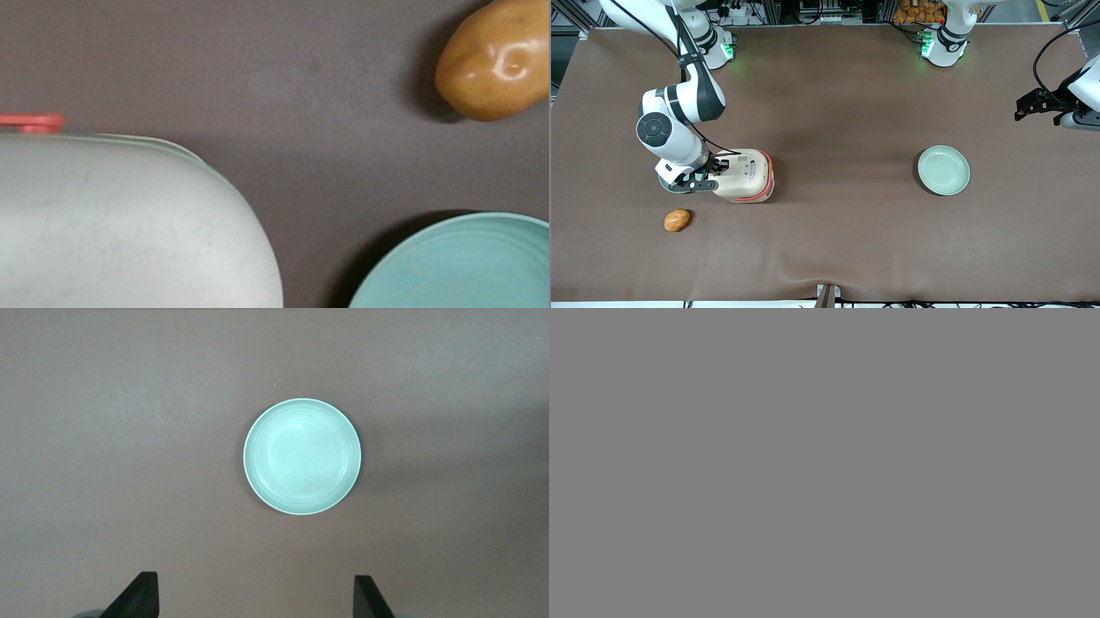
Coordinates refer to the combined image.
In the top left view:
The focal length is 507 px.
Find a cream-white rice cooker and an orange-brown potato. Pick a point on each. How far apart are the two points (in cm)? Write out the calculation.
Cream-white rice cooker: pixel (9, 286), depth ≈ 15.4 cm
Orange-brown potato: pixel (512, 49), depth ≈ 27.9 cm
Gap across the image ≈ 25.9 cm
Depth gap = 27.9 - 15.4 = 12.5 cm
Straight-line distance = √(gap across the image² + depth gap²) = √(25.9² + 12.5²) = 28.8 cm
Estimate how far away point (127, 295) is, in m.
0.156
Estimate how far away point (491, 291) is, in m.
0.350
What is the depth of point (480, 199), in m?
0.348
